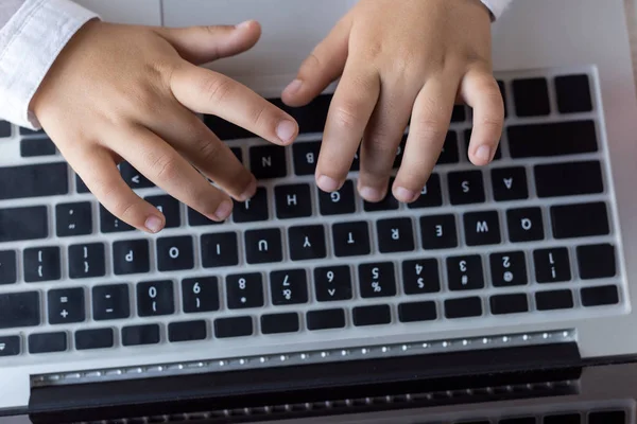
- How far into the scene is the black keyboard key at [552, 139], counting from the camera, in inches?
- Approximately 18.3 in.
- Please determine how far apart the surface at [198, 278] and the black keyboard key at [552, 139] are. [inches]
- The distance is about 6.5 in.
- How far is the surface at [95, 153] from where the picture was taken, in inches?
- It's 18.0 in away.
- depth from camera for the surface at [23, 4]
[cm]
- It's roughly 45.7 cm from the lens.
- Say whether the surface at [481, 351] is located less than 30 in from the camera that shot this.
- Yes.
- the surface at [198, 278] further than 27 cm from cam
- Yes.
